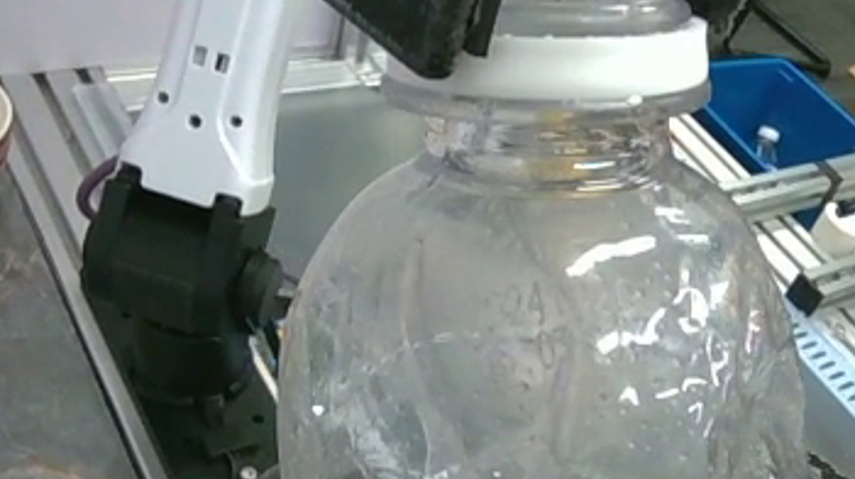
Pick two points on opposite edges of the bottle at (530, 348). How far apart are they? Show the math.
Actual size ~ 5.3 cm
Opposite edges: (284, 348), (790, 348)
Size in pixels = 790 - 284 = 506 px
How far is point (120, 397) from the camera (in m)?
0.542
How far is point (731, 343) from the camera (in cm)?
9.3
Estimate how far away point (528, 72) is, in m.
0.081
